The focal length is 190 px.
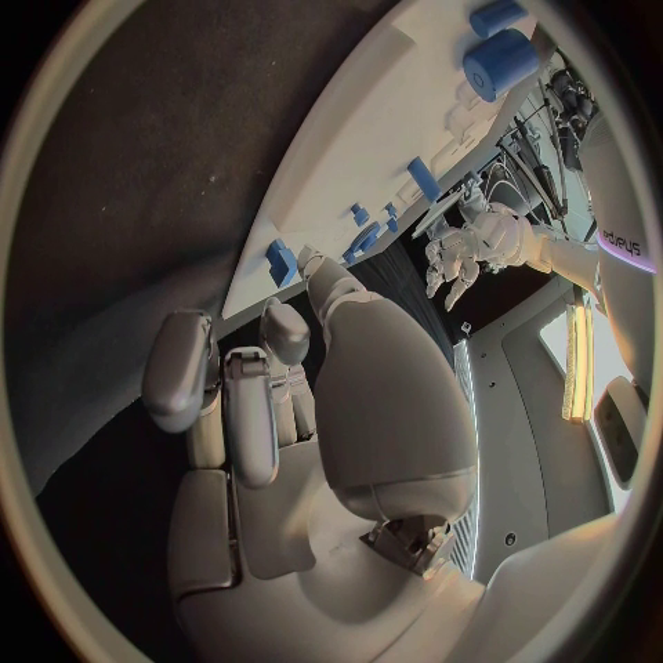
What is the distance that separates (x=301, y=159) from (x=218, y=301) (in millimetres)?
123

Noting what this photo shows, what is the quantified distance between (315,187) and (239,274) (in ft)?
0.27

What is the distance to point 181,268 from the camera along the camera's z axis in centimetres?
8.7

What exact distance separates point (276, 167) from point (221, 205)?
0.113ft

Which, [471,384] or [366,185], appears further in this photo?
[471,384]

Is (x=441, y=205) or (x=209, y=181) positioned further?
(x=441, y=205)

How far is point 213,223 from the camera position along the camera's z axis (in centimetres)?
8.3

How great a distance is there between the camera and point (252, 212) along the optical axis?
101 millimetres

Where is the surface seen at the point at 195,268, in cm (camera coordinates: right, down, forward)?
(-8.2, -3.1, 9.7)

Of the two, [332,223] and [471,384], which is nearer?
[332,223]

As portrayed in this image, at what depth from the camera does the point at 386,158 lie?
0.11m

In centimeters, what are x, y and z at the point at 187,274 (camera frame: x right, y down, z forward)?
(-8.6, -2.8, 9.4)

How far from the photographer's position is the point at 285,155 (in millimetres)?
79

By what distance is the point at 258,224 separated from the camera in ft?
0.35

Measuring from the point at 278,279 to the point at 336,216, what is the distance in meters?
0.06

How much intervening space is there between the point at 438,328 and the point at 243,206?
2.88 meters

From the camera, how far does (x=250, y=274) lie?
14.9 cm

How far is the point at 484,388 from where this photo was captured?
1.61m

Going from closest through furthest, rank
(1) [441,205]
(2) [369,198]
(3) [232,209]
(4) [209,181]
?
(4) [209,181] < (3) [232,209] < (2) [369,198] < (1) [441,205]

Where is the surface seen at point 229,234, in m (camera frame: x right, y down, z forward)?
(-0.060, -0.048, 0.101)

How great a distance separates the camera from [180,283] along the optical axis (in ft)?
0.31

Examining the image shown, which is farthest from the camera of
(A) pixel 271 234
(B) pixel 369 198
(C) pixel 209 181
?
(B) pixel 369 198
